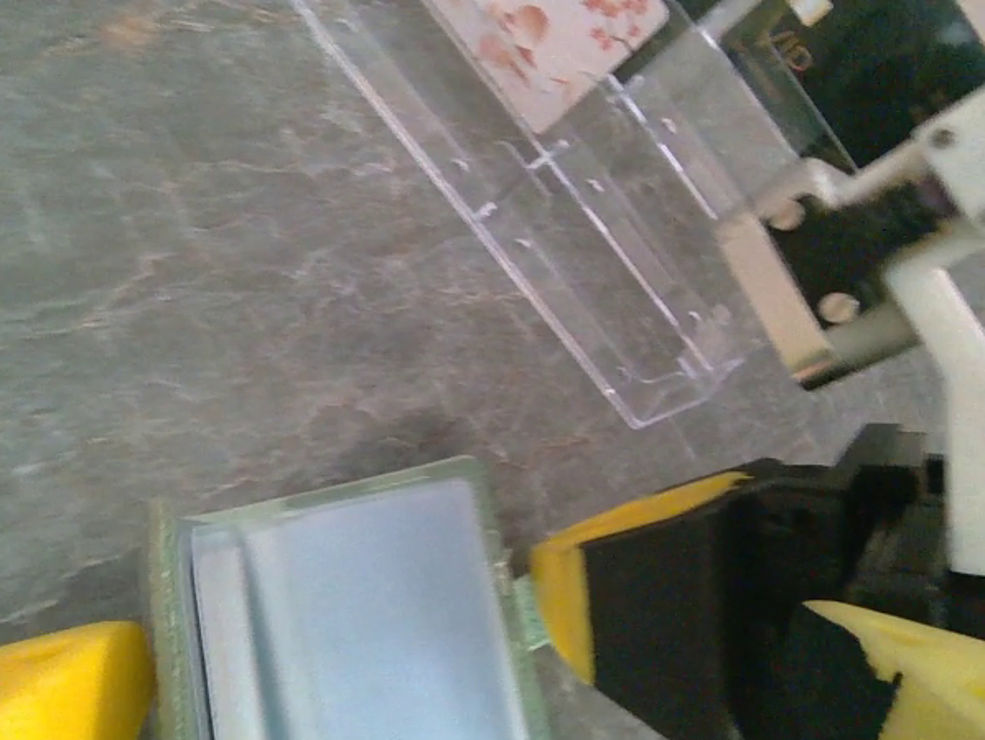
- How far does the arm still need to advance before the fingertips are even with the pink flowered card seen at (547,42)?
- Approx. 0.177 meters.
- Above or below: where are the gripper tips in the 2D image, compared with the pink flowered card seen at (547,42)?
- Below.
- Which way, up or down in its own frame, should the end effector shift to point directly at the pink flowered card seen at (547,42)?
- Up.
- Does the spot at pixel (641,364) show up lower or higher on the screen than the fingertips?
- Higher.
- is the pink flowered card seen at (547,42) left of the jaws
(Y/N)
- N.
